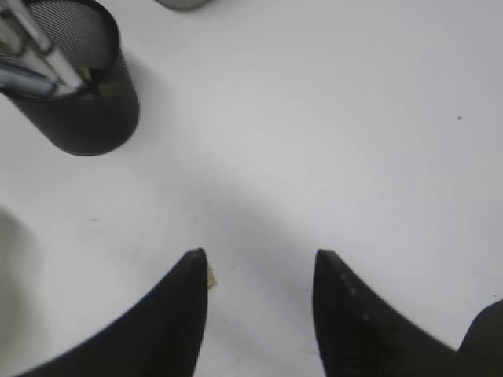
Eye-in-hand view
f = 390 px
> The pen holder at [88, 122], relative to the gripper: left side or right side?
Left for the pen holder at [88, 122].
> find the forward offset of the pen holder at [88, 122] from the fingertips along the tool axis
Approximately 16.1 centimeters.
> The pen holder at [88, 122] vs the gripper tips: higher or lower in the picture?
In the picture, the pen holder at [88, 122] appears higher than the gripper tips.
